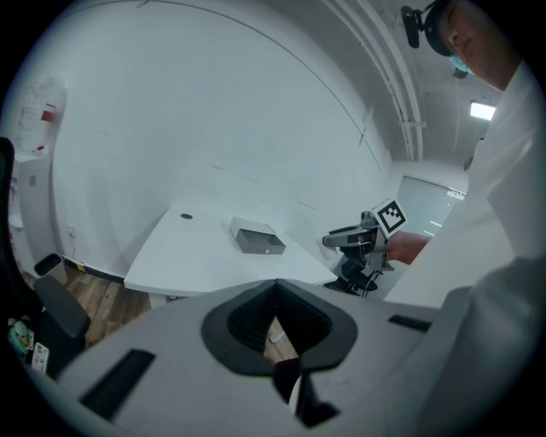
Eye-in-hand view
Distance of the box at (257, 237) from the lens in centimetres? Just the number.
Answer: 68.3
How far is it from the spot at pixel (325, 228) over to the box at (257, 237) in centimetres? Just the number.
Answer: 91.1
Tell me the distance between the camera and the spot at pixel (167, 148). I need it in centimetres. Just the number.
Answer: 51.0
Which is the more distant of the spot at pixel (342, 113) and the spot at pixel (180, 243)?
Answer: spot at pixel (342, 113)
